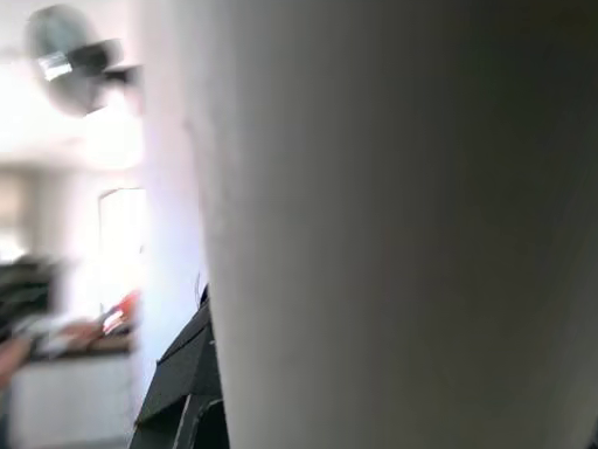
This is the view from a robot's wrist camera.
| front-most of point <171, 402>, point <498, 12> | Point <498, 12>. |
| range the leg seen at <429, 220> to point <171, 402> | 4.3cm. |
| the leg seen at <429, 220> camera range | 4.5cm. |
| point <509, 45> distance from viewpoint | 3.8cm. |
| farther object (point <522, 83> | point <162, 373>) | Point <162, 373>. |
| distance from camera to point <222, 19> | 4.6cm. |
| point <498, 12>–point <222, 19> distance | 2.6cm. |
